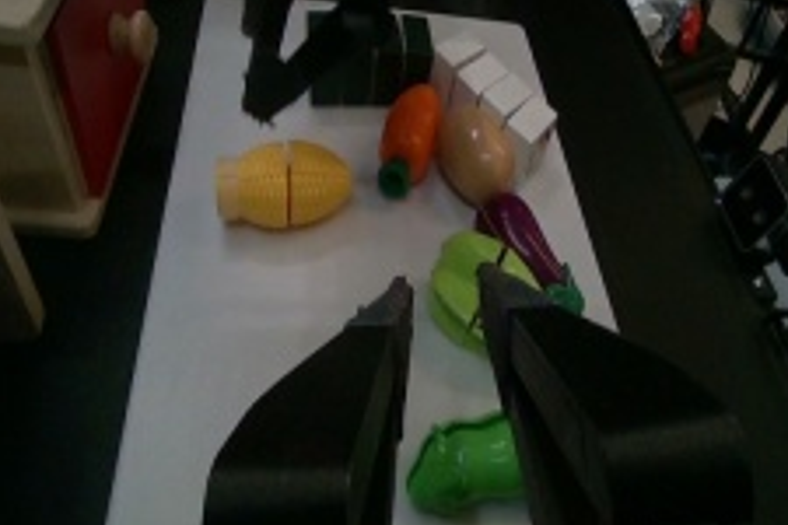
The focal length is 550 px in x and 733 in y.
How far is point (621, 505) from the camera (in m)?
0.071
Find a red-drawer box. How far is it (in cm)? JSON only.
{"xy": [71, 36], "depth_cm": 25.7}
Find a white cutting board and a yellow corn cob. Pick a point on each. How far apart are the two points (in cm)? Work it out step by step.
White cutting board: pixel (229, 306), depth ≈ 28.7 cm
Yellow corn cob: pixel (292, 183), depth ≈ 29.8 cm
Difference across the image ≈ 5.7 cm
Depth difference = 29.8 - 28.7 = 1.1 cm
Distance = √(difference across the image² + depth difference²) = √(5.7² + 1.1²) = 5.8 cm
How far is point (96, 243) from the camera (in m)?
0.292
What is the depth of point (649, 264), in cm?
36.2
